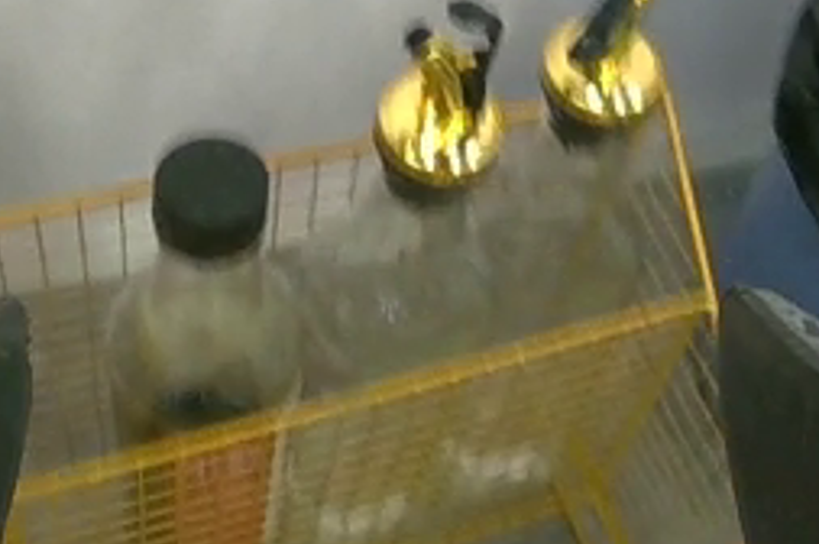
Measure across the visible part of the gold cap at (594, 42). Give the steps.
Actual size ≈ 2.8 cm
Opposite edges: (548, 42), (649, 42)
Size in the image = 649 − 548 = 101 px
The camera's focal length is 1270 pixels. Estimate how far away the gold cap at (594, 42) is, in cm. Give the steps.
Depth = focal length × actual size / size in the image = 1270 × 2.8 / 101 = 35.2 cm
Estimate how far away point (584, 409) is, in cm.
50.3
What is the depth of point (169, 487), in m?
0.418
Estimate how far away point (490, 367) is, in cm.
43.1
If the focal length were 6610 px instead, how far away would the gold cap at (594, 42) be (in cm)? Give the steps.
Depth = focal length × actual size / size in the image = 6610 × 2.8 / 101 = 183.2 cm
